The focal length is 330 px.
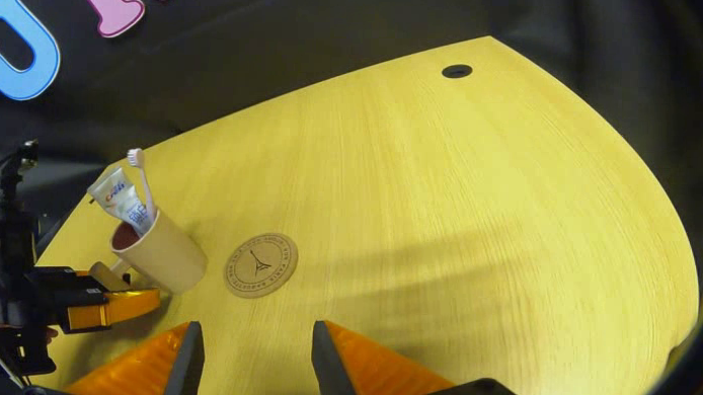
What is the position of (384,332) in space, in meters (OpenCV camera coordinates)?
(0.032, 0.117, 0.233)

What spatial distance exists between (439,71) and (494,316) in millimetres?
443

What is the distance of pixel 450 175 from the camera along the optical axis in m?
0.334

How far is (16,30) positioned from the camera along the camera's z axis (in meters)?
0.327

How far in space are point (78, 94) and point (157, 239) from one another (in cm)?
60.3

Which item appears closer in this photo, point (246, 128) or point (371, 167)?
point (371, 167)

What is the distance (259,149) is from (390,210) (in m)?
0.288

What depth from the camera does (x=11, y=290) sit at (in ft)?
0.502

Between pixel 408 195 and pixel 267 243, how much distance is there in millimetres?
161

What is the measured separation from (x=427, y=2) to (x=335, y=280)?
1.827ft

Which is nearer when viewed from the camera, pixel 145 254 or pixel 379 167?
pixel 145 254

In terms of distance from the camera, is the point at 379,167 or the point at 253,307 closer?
the point at 253,307

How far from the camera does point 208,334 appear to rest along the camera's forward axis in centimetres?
27.2

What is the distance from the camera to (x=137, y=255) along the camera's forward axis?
27.1 cm

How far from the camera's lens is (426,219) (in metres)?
0.305

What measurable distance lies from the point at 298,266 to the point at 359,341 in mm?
189

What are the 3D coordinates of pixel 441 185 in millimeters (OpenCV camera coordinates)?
(94, -12, 328)

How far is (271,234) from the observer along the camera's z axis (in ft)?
1.162

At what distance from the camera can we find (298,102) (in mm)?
601

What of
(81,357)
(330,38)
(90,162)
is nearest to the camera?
(81,357)

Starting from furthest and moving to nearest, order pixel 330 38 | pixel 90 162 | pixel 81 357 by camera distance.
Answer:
1. pixel 90 162
2. pixel 330 38
3. pixel 81 357

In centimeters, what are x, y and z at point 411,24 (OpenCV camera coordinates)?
(14.1, -36.2, 53.9)

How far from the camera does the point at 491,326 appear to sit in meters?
0.209
